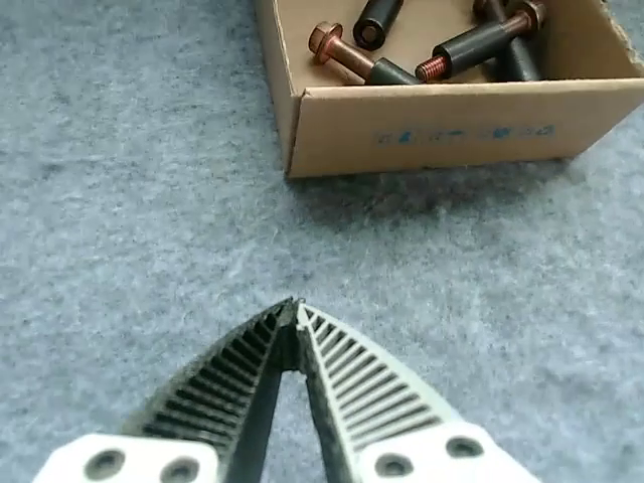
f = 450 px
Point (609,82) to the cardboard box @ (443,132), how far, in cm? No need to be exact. Approximately 7 cm.
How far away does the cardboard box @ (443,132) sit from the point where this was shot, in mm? Approximately 188 mm.
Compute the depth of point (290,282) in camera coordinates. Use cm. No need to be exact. Approximately 18 cm.
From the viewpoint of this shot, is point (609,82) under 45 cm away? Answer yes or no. Yes.
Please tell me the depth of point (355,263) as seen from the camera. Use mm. Approximately 189 mm.
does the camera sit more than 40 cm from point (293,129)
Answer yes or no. No.
